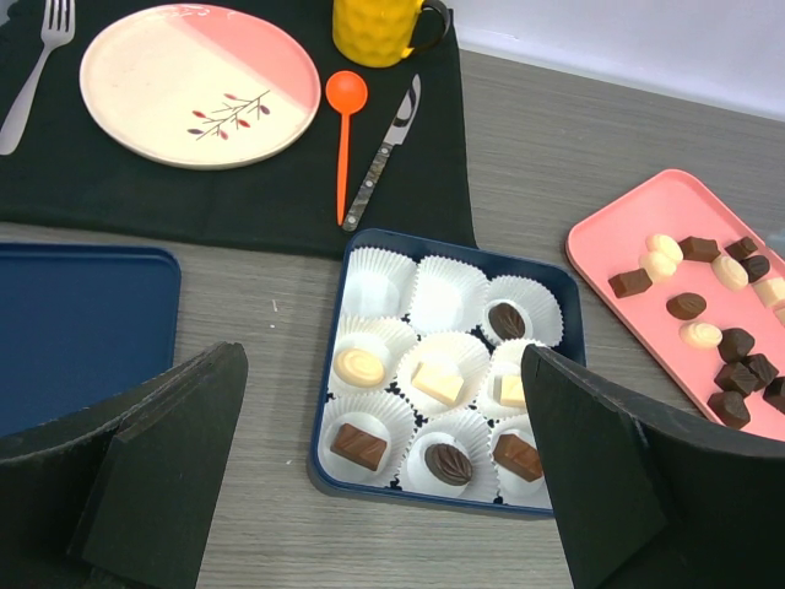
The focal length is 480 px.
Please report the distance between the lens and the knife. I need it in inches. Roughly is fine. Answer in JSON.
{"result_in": 19}

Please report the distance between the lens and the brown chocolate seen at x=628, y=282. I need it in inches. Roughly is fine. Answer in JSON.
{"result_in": 17}

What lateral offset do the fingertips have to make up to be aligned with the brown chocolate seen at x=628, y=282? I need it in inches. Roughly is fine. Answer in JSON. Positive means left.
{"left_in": -9}

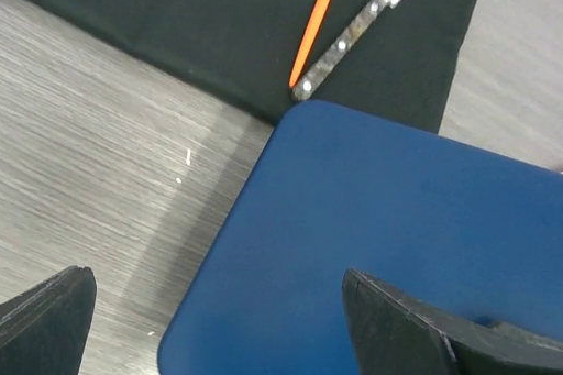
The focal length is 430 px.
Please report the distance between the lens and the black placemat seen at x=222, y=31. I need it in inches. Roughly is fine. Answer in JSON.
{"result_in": 12}

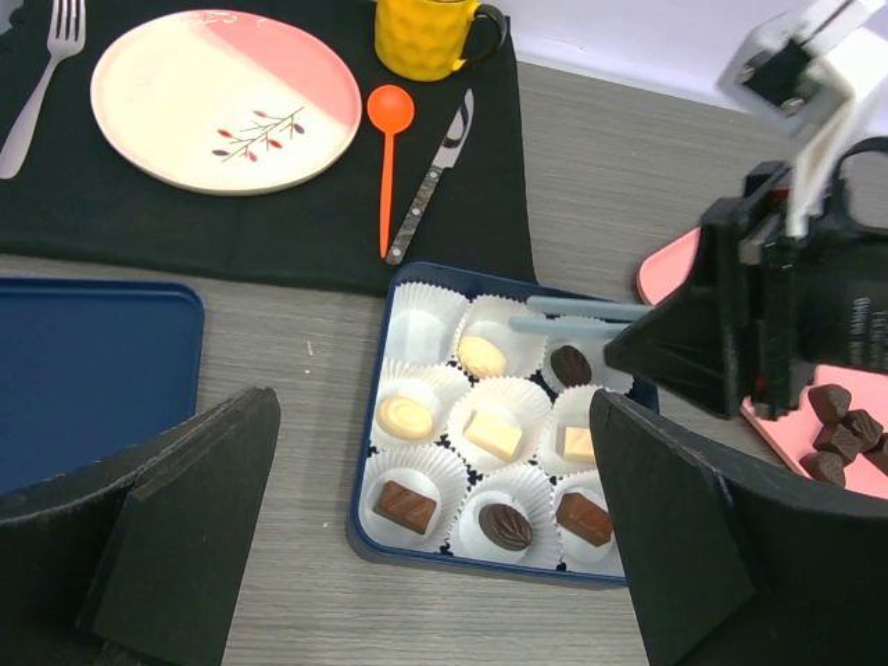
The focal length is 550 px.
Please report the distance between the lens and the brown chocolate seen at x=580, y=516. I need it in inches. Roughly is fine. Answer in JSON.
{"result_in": 14}

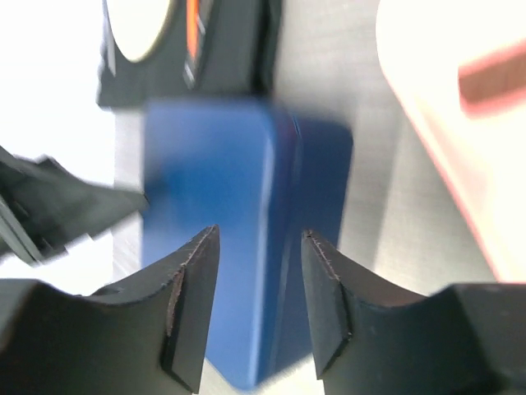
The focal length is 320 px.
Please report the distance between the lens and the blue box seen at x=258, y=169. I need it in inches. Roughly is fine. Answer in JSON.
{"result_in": 7}

